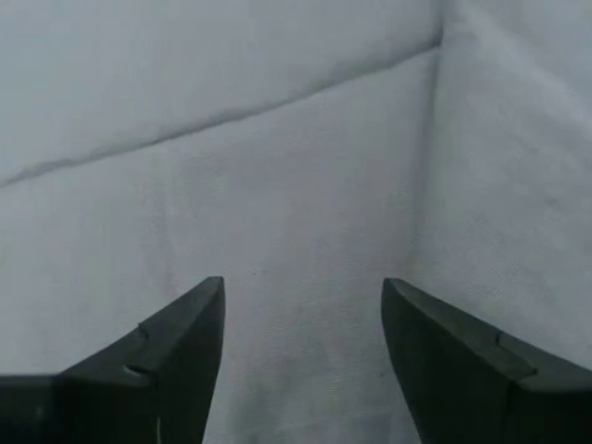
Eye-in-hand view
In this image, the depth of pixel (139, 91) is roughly 173 mm.
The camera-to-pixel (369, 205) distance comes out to 140 mm.
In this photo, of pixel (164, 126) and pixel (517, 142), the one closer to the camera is pixel (517, 142).
